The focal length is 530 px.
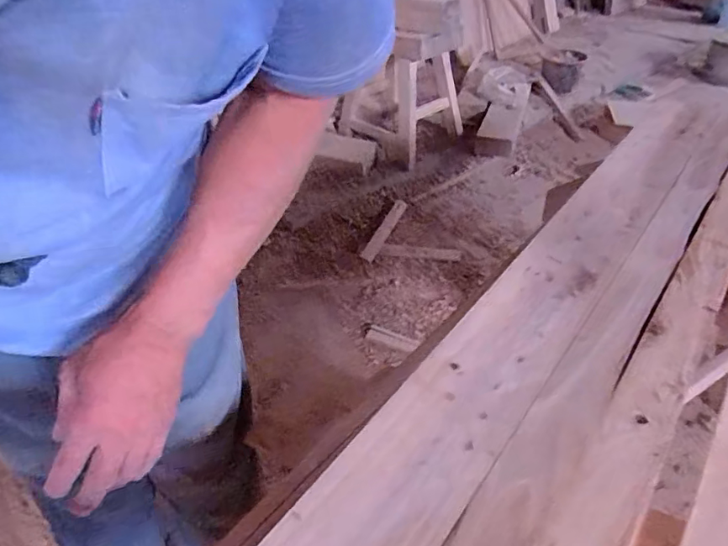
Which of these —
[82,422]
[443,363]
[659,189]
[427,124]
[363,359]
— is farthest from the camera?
[427,124]

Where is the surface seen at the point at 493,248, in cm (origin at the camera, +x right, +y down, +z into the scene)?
(47.8, -9.1, 195.3)

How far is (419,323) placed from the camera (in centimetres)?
157.5

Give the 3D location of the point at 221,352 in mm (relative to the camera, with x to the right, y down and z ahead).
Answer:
(-160, 89, 594)

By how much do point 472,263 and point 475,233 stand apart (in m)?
0.259

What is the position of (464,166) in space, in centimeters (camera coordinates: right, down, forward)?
(45.7, -48.3, 241.1)

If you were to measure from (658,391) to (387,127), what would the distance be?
75.25 inches

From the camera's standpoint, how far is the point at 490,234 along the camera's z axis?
2045mm

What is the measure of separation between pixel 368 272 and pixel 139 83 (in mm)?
1535

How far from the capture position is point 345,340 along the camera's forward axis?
5.094 ft

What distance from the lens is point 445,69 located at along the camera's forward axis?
2.397 metres

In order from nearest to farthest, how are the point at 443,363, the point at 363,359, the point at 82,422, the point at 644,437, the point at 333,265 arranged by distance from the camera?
the point at 82,422 < the point at 644,437 < the point at 443,363 < the point at 363,359 < the point at 333,265

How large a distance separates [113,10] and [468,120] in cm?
245.4

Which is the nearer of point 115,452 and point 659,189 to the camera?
point 115,452

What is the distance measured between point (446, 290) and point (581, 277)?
1.026m

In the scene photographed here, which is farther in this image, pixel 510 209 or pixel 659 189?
pixel 510 209

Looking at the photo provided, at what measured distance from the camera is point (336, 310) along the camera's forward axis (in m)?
1.650

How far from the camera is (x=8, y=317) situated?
0.435m

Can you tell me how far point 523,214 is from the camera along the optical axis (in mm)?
2168

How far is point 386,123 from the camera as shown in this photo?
229.5cm

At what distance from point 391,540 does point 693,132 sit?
1074mm

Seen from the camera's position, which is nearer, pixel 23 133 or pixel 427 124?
pixel 23 133

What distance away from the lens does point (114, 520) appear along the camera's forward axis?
0.922 m
